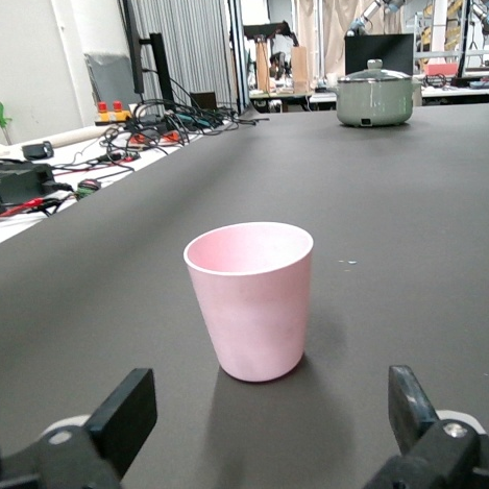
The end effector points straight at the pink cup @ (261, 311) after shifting 0.01m to the left and 0.02m up.
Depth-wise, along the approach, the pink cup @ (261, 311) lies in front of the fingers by 0.06m.
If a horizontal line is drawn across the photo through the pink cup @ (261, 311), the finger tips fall below it.
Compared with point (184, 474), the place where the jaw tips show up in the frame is higher.
